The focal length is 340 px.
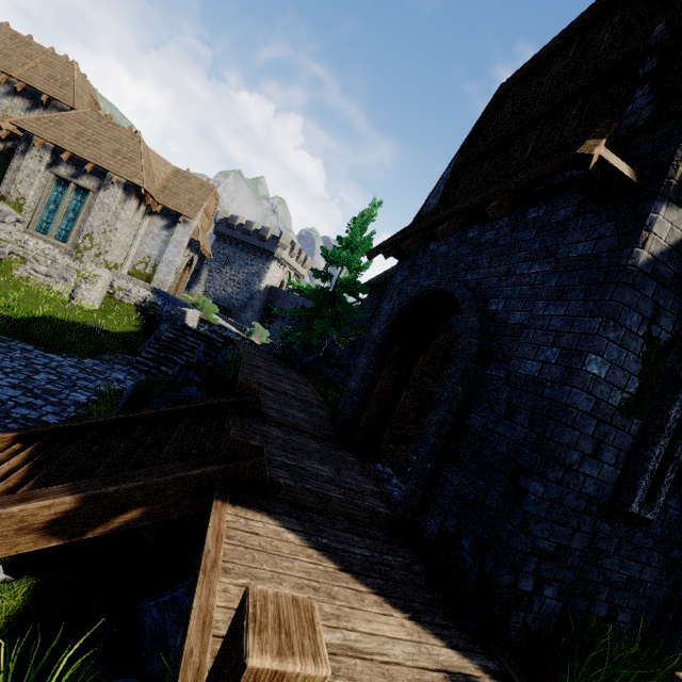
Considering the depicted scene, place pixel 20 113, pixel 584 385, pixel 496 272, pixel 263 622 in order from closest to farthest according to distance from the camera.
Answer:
1. pixel 263 622
2. pixel 584 385
3. pixel 496 272
4. pixel 20 113

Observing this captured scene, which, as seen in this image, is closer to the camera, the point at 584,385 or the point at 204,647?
the point at 204,647

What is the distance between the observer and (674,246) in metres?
3.40

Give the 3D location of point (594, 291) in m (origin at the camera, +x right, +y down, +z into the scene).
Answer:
(2.64, -0.52, 3.55)

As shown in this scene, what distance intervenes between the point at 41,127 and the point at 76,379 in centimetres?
1803

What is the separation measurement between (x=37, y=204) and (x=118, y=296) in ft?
20.6

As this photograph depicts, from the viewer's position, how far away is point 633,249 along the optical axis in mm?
3342

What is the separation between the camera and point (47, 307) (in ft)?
52.3

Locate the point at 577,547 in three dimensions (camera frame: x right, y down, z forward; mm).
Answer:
(2425, 2119, 3504)

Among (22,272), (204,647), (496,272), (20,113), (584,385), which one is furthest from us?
(20,113)

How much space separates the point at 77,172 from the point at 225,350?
16971mm

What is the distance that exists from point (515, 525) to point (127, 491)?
412 cm

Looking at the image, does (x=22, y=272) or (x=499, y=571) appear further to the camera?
(x=22, y=272)

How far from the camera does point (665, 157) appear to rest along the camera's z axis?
3.42 metres

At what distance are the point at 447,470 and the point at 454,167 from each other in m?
7.27

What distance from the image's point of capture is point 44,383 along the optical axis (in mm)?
9078

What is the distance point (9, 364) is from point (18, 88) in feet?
72.5

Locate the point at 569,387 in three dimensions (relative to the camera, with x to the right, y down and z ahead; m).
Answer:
(2.26, 0.46, 3.38)

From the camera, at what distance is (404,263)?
8.91m

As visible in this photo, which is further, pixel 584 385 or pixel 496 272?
pixel 496 272

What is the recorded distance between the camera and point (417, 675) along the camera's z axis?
8.59 ft

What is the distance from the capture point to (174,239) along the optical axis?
23.8m

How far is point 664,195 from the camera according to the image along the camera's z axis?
3320mm
